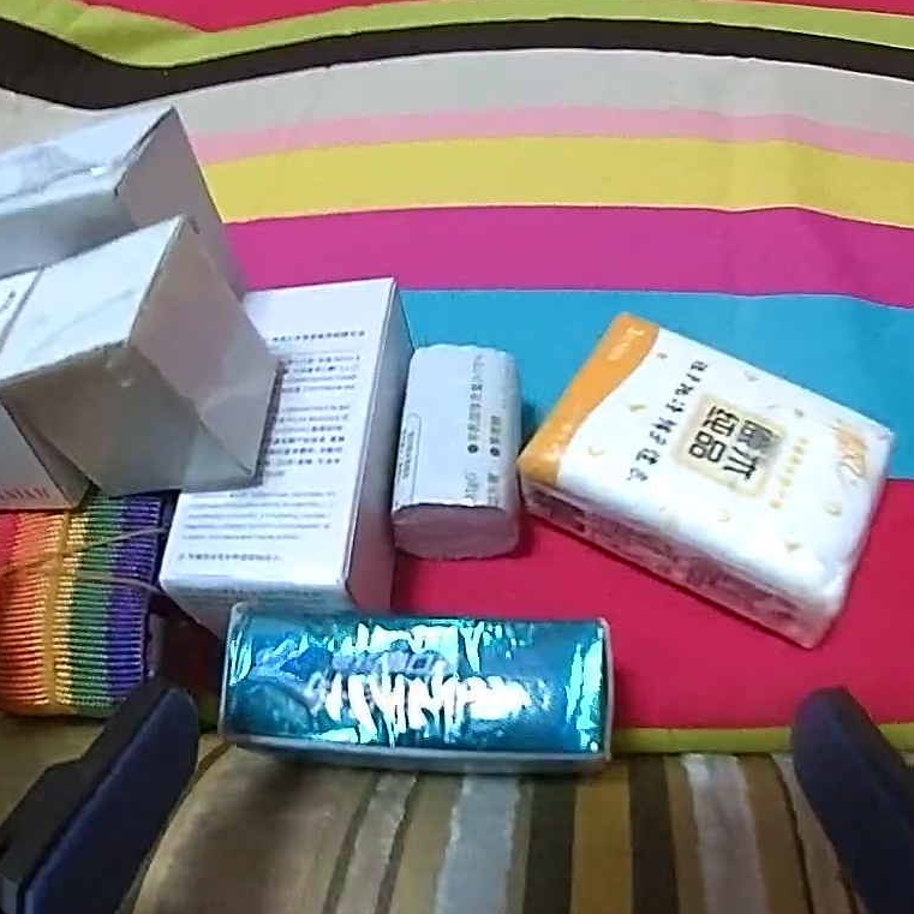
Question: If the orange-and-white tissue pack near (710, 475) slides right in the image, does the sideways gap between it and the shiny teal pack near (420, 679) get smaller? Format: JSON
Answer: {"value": "no"}

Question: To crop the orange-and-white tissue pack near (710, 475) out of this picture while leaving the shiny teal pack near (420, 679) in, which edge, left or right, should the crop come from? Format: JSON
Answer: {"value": "right"}

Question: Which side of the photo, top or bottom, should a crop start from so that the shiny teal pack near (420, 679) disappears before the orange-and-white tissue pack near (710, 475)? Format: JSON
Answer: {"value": "bottom"}

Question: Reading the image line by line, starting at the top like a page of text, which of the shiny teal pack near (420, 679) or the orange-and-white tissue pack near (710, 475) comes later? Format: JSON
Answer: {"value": "the shiny teal pack"}

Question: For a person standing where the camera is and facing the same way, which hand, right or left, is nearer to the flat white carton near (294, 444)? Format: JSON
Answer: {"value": "left"}

